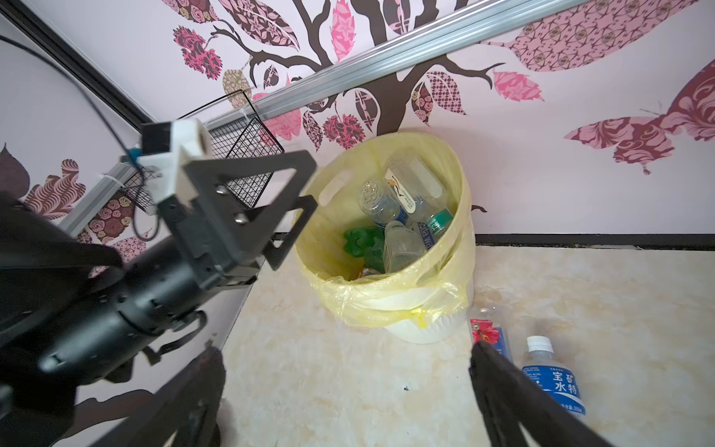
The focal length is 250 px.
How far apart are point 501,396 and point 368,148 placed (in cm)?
41.4

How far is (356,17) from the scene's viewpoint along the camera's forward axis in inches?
13.02

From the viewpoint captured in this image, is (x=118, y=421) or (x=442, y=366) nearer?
(x=442, y=366)

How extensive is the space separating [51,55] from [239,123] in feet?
1.325

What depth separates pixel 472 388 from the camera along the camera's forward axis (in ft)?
1.470

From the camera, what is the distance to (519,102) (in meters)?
0.377

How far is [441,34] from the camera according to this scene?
0.294 metres

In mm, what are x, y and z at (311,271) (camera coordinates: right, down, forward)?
(-61, 58, 331)

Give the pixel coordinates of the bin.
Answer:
(418, 332)

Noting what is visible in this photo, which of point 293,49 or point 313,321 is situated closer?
point 293,49

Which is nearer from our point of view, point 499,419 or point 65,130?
point 499,419

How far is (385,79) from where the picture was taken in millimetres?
399

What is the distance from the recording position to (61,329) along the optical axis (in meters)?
0.167

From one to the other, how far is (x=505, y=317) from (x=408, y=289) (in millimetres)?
292

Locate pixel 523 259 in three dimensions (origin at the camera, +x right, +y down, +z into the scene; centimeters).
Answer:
(32.8, 6.5, 52.3)

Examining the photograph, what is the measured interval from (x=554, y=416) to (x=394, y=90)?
422 millimetres

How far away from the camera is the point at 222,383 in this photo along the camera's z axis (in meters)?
0.096

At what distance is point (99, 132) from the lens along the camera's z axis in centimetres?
53.3
